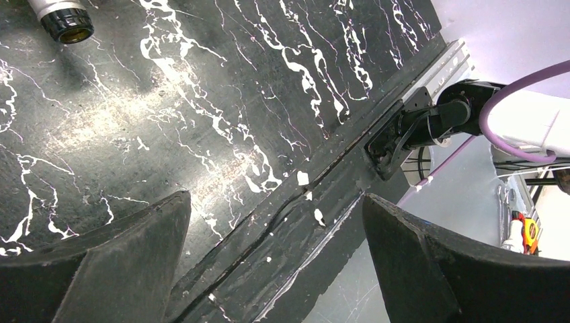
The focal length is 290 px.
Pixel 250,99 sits 13.8 inches from the camera.
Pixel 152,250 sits 4.2 inches from the camera.
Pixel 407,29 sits 20.6 inches from the camera.
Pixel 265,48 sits 14.4 inches from the camera.
